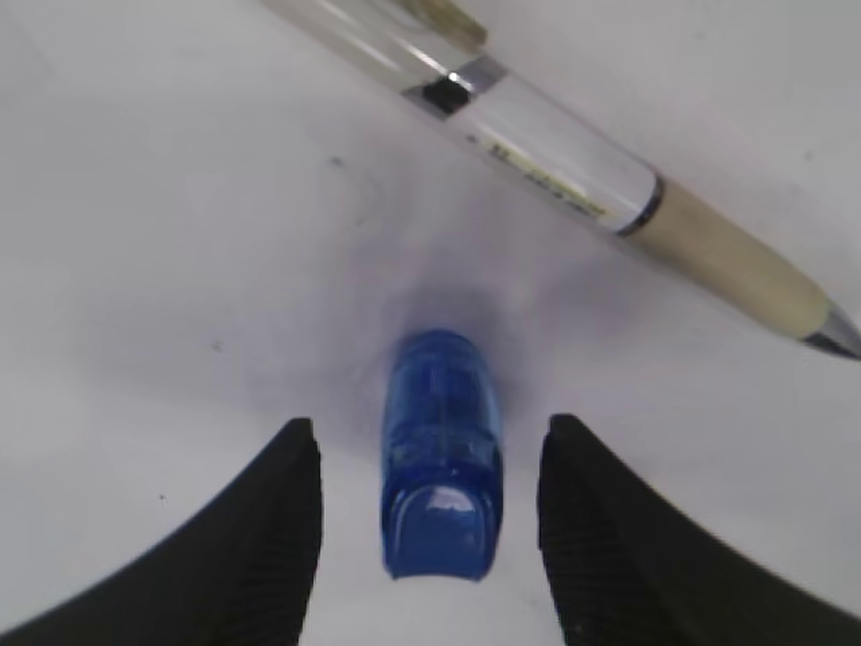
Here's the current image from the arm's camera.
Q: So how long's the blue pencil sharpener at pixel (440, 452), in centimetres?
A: About 4.3 cm.
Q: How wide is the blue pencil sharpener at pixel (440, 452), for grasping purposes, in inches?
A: About 0.8 in, judging by the image.
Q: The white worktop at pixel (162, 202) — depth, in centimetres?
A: The depth is 11.5 cm.
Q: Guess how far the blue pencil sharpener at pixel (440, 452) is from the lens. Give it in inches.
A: Estimated at 3.9 in.
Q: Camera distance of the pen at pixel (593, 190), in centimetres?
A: 10.4 cm.
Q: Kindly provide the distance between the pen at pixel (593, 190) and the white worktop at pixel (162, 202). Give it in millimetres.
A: About 73 mm, straight-line.
